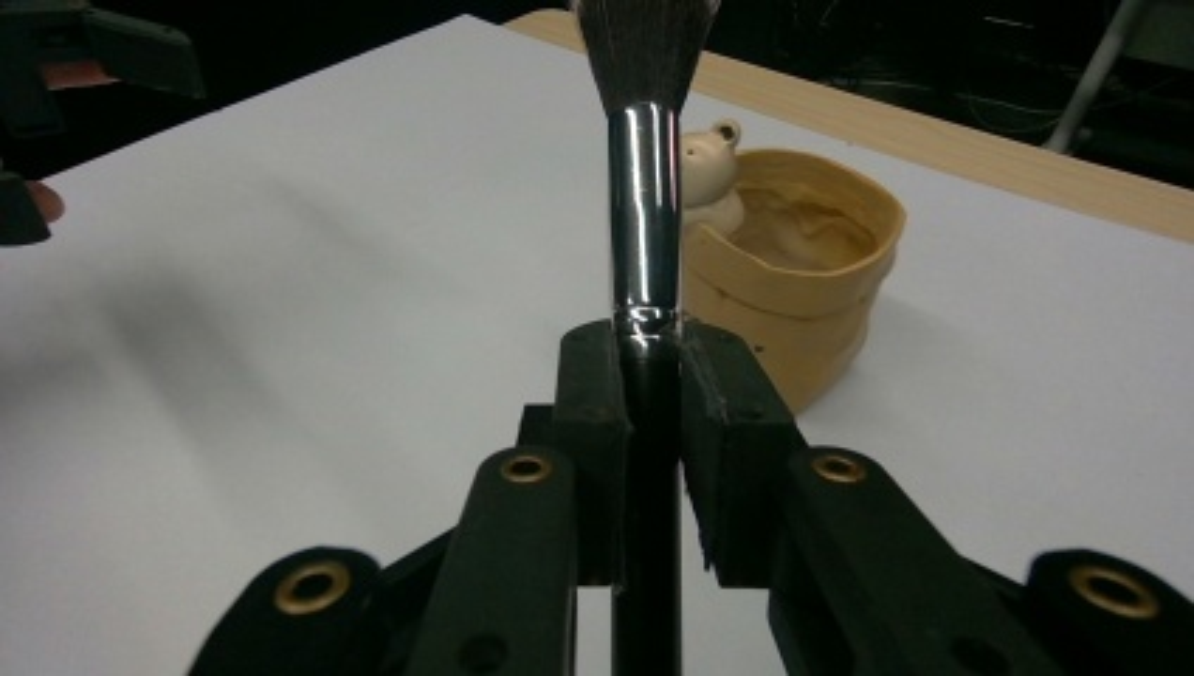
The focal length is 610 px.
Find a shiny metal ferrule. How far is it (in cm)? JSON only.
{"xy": [643, 125], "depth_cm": 8.9}
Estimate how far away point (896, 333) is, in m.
0.27
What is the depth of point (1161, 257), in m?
0.29
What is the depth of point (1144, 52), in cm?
120.5
